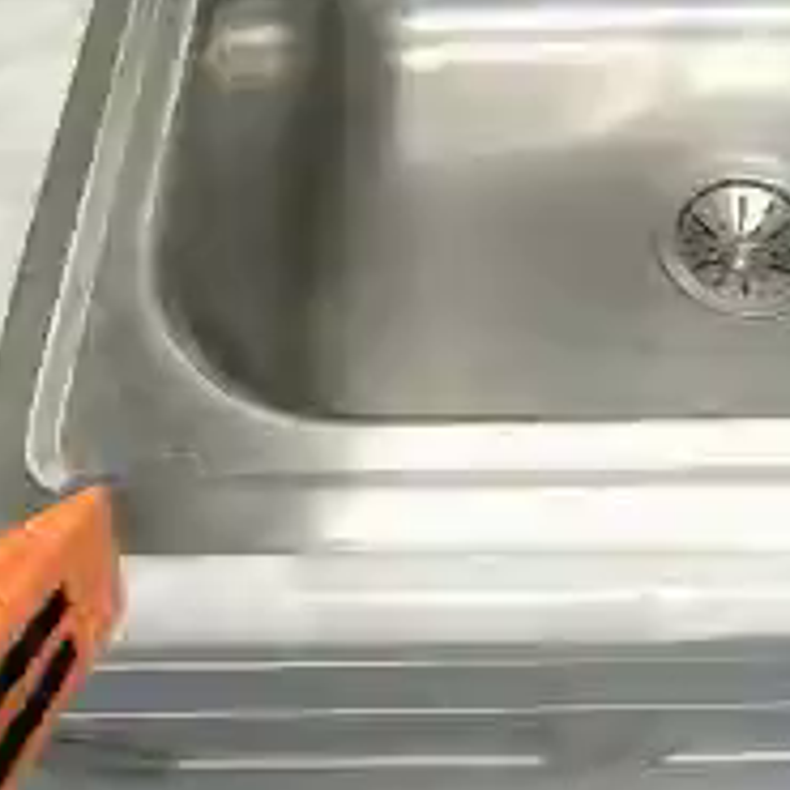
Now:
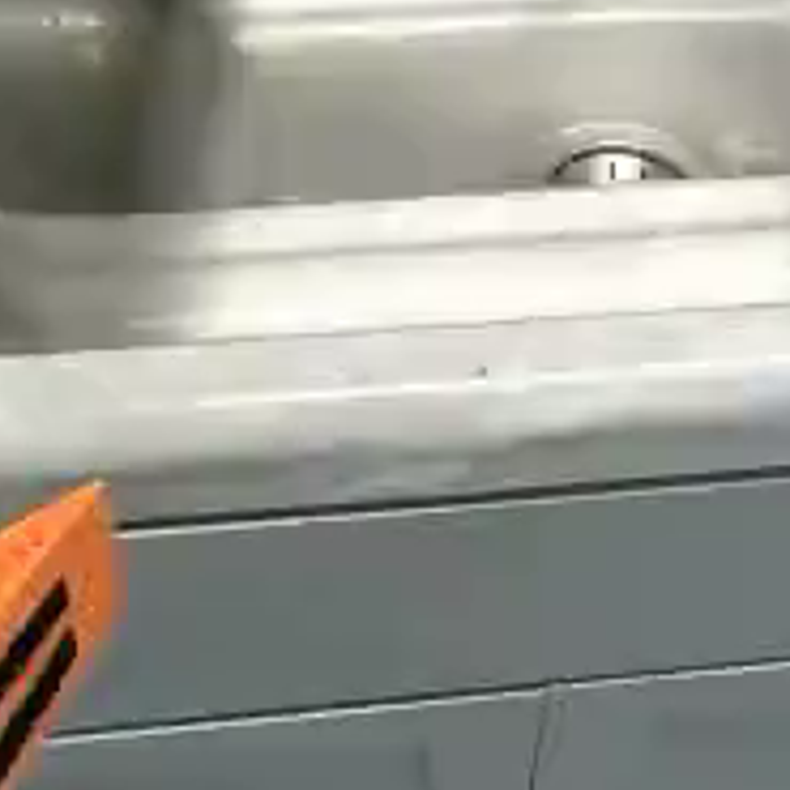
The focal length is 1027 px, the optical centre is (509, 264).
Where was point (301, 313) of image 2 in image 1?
[510, 531]
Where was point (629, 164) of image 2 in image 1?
[758, 199]
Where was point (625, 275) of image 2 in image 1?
[764, 512]
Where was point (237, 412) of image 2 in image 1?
[464, 613]
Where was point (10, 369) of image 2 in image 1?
[298, 565]
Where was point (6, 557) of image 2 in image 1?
on the gripper
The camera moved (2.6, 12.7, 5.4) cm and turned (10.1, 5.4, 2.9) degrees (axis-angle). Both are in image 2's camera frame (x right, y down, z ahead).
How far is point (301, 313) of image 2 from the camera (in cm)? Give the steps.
Match in image 1: (510, 531)
Lens distortion: small
Corrected for the turn = (510, 531) rotated by (-10.1, -5.4, -2.9) degrees = (429, 739)
Disparity in y = 739 - 313 = 426 px
Pixels from centre = 739 - 264 = 475 px
Depth = (focal length · move down - pixels from centre · move ahead) / disparity = (1027 · 12.7 - 475 · 5.4) / 426 = (13042.9 - 2565) / 426 = 10477.9 / 426 = 24.6 cm
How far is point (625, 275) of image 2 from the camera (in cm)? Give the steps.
Match in image 1: (764, 512)
Lens distortion: small
Corrected for the turn = (764, 512) rotated by (-10.1, -5.4, -2.9) degrees = (692, 695)
Disparity in y = 695 - 275 = 420 px
Pixels from centre = 695 - 264 = 431 px
Depth = (focal length · move down - pixels from centre · move ahead) / disparity = (1027 · 12.7 - 431 · 5.4) / 420 = (13042.9 - 2327.4) / 420 = 10715.5 / 420 = 25.5 cm
